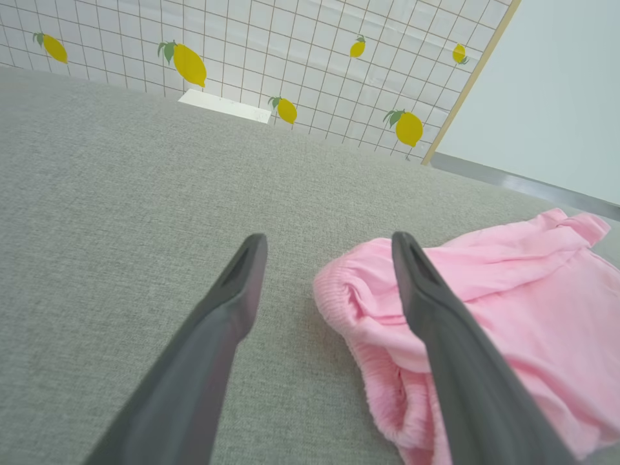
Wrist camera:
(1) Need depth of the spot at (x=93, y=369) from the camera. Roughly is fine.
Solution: 15 cm
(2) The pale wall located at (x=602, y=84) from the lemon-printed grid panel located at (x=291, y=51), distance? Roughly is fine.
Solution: 90 cm
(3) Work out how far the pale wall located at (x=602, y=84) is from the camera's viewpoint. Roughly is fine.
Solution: 84 cm
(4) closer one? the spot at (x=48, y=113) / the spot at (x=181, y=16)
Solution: the spot at (x=48, y=113)
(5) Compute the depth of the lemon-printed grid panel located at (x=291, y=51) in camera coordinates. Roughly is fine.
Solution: 73 cm
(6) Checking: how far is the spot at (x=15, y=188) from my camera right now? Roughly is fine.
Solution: 21 cm
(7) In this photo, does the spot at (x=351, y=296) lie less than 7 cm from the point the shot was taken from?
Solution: no
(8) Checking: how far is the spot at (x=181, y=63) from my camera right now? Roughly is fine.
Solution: 76 cm
